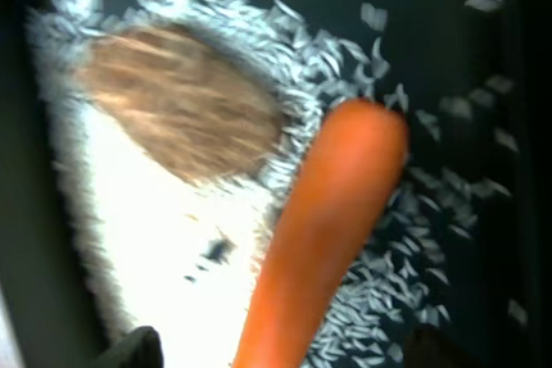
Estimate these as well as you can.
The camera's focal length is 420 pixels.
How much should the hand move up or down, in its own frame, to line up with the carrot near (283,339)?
0.030 meters down

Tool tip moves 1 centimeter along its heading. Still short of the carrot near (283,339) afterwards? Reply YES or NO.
YES

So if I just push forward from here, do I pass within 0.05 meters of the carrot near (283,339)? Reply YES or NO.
YES

